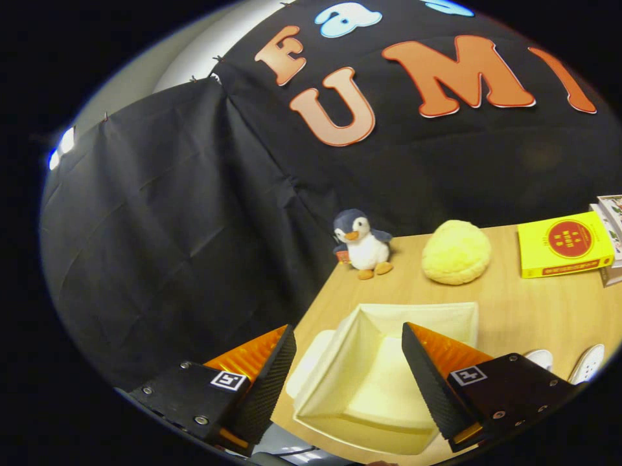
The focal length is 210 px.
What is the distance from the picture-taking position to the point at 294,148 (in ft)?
2.767

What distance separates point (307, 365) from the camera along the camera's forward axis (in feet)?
1.364

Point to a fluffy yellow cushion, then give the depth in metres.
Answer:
[457,252], 0.349 metres

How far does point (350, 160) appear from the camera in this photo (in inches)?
28.46

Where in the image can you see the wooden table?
(527,310)

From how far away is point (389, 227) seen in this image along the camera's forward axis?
0.840 m

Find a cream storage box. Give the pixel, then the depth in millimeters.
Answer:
(371, 382), 297 millimeters

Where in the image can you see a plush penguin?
(361, 244)

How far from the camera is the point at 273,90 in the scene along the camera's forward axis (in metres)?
0.660

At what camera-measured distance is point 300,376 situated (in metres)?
0.390

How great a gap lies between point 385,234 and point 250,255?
59.2 centimetres

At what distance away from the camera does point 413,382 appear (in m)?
0.251

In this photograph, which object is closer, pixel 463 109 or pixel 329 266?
pixel 463 109

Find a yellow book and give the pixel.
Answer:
(562, 244)

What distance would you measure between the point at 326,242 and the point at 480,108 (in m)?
0.939

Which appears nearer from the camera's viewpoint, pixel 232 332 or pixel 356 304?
pixel 356 304

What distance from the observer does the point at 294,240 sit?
1.025m

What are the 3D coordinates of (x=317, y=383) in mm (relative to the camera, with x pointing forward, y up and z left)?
(226, -241, 3)

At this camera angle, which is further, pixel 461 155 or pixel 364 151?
pixel 364 151

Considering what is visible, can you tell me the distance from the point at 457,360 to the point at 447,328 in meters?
0.230

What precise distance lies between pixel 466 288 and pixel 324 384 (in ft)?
1.224

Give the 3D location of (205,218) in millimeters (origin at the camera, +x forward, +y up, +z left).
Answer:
(791, 71, 432)
